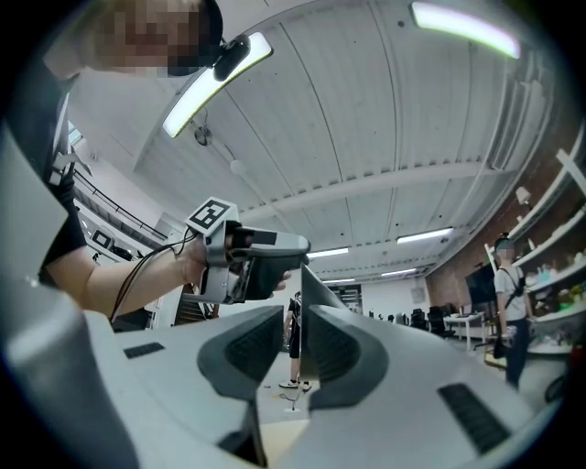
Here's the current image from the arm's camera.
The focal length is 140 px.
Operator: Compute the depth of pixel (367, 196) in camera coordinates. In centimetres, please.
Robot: 191 cm
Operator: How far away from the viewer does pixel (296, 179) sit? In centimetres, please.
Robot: 178 cm
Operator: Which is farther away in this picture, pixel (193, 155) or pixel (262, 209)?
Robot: Pixel (262, 209)
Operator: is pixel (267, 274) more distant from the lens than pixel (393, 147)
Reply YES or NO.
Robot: NO
